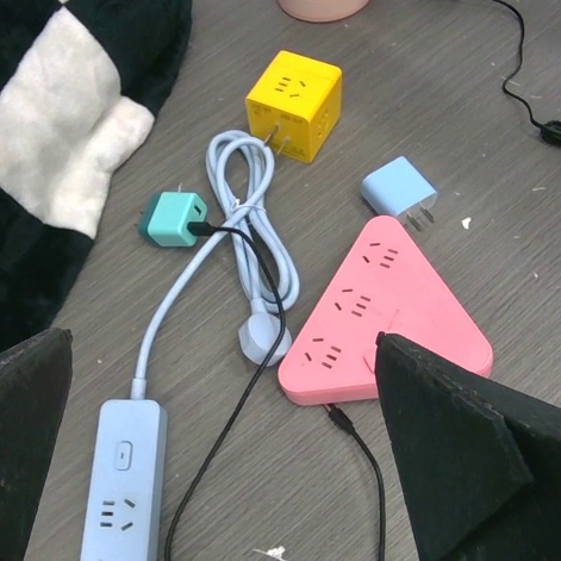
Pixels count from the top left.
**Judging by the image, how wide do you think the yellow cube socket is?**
Something like 2.9 in.

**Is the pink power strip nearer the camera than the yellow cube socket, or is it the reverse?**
That would be the pink power strip.

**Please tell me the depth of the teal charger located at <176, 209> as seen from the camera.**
The depth is 16.2 in.

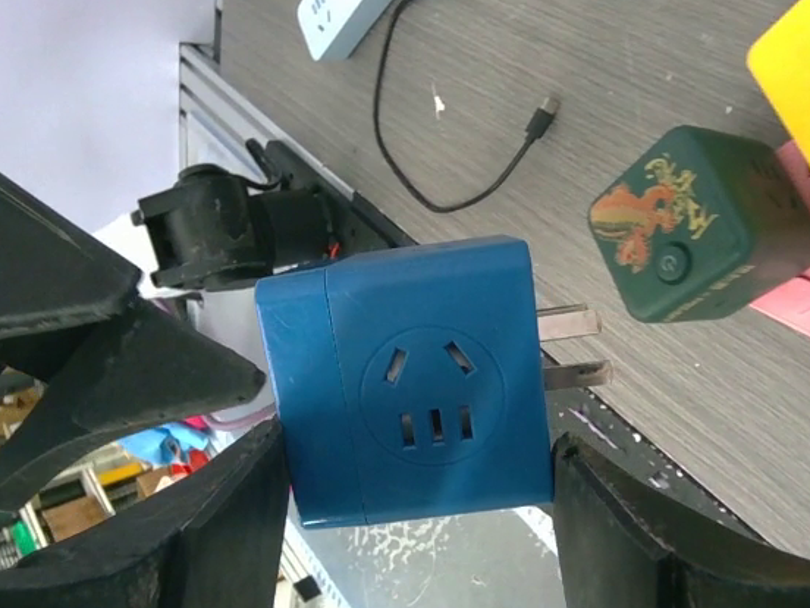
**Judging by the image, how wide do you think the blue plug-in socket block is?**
Something like 2.2 in.

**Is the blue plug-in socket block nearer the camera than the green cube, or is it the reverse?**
That would be the blue plug-in socket block.

